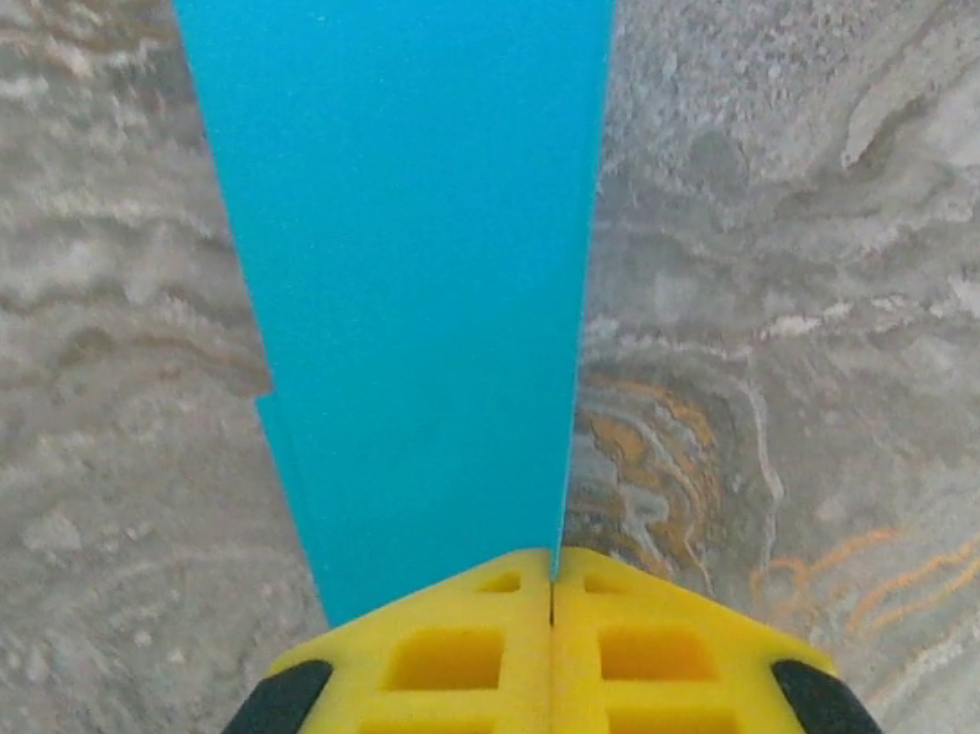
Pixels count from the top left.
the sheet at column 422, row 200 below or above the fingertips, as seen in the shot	Above.
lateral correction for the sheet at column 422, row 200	Left.
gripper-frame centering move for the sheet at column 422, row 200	Left 2.3 cm and up 3.8 cm.
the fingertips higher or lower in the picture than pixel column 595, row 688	Higher.
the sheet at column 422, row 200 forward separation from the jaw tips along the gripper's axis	5.5 cm.
